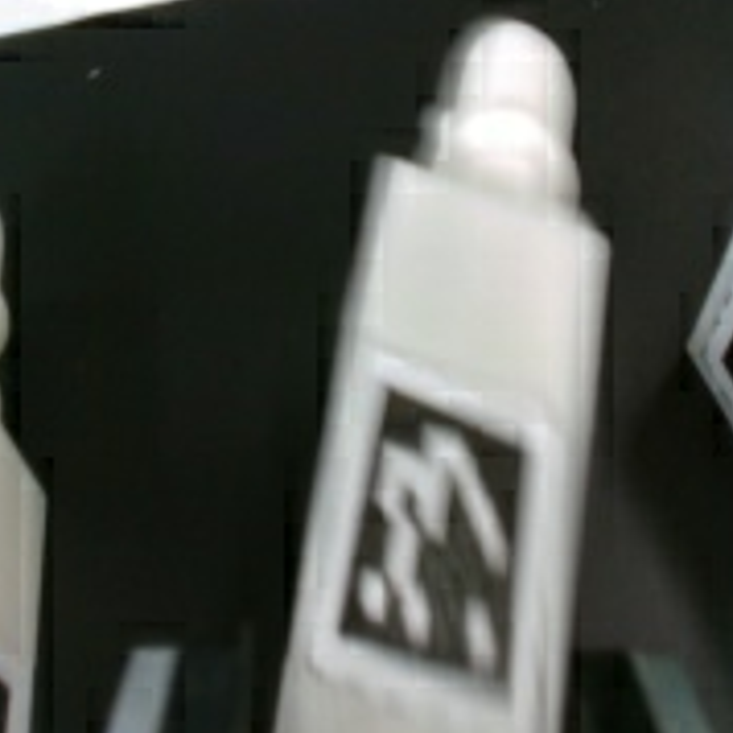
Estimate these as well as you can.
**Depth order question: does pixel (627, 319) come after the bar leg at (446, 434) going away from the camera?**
yes

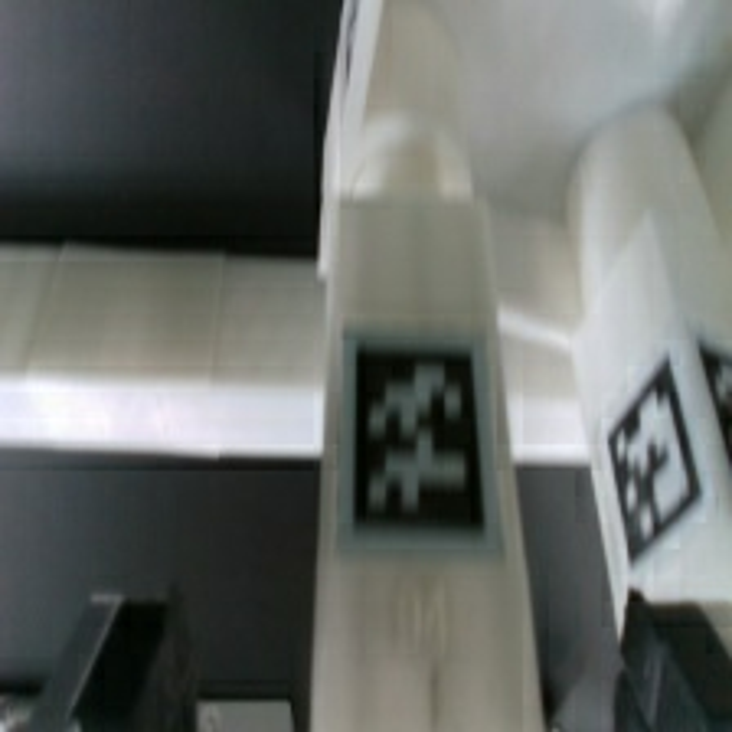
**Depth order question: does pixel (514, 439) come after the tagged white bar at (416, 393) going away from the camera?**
yes

